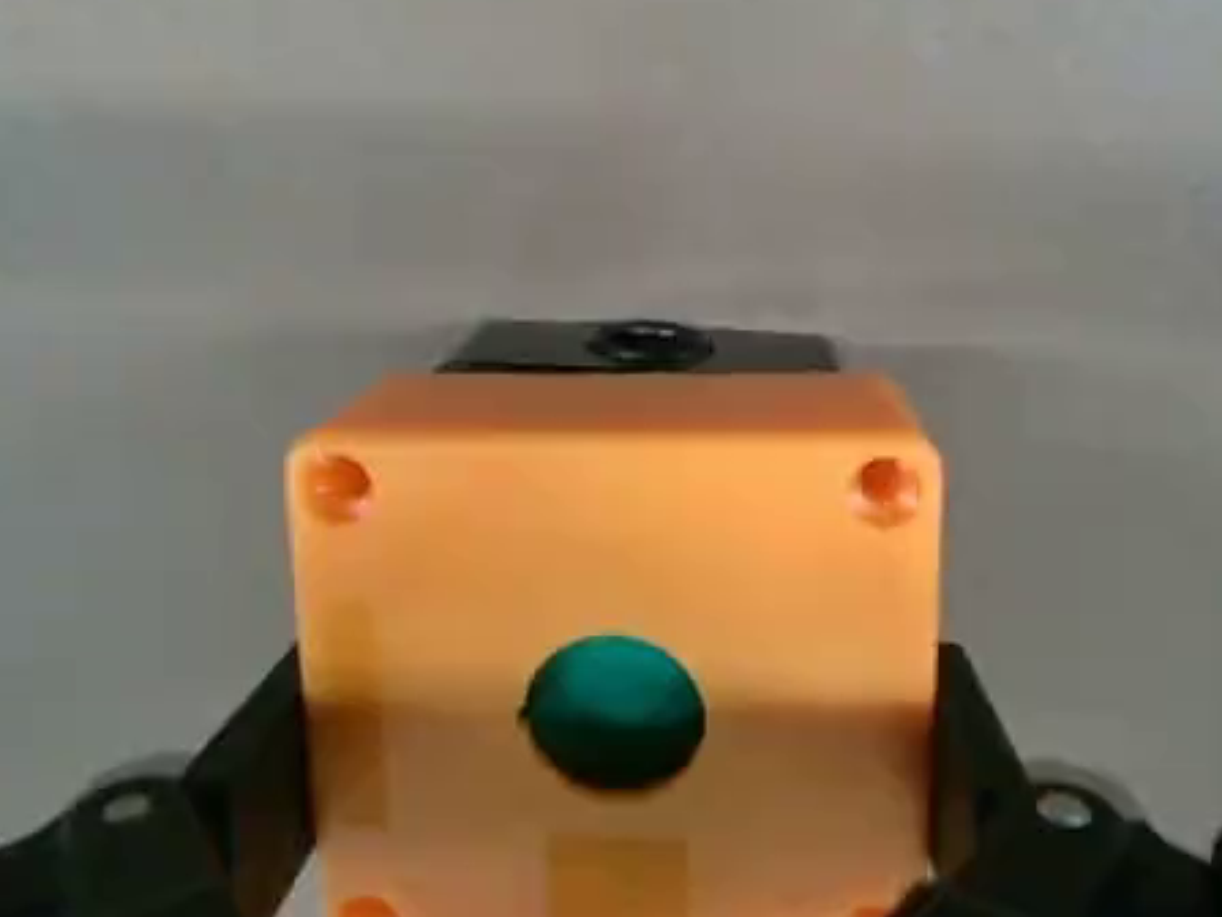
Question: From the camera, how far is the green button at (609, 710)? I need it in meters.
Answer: 0.13

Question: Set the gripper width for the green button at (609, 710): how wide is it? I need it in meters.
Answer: 0.02

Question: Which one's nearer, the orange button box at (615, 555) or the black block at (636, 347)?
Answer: orange button box

